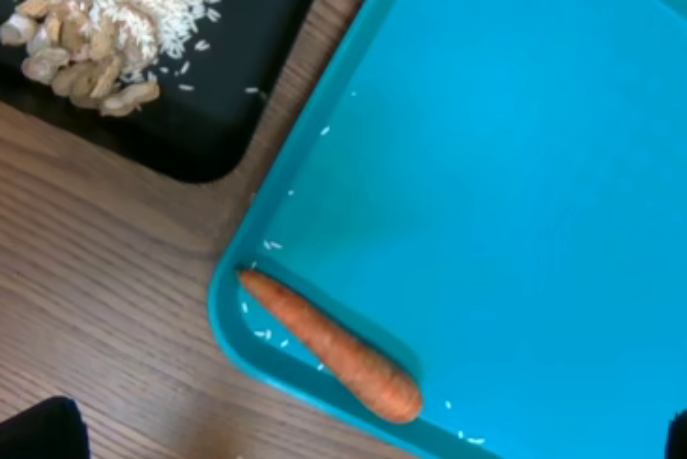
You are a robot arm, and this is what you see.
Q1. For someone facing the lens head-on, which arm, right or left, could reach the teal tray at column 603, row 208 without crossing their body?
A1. Left.

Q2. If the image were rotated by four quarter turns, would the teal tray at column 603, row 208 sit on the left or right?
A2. Right.

